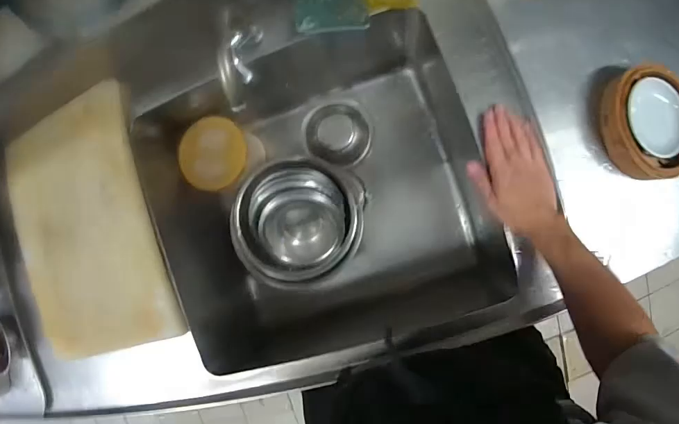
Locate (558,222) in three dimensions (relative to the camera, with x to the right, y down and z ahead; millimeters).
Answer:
(280, 12, 493)

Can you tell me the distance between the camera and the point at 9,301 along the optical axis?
696 mm

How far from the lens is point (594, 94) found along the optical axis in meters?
0.530

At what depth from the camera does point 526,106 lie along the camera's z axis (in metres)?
0.557

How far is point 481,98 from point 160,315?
1.931 feet

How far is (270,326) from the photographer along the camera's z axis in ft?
2.860

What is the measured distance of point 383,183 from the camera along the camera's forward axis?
89.9 centimetres

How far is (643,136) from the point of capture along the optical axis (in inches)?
18.92

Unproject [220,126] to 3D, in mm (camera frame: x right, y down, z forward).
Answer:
(-217, -159, 759)

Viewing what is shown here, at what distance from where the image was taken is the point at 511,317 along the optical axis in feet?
1.809

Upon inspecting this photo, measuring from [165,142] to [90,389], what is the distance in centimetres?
52.6

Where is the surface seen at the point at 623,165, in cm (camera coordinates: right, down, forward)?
(41.2, -6.8, 51.4)

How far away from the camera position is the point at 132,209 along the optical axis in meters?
0.626

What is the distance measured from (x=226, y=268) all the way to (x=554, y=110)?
0.696m

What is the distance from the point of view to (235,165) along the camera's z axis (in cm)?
76.9
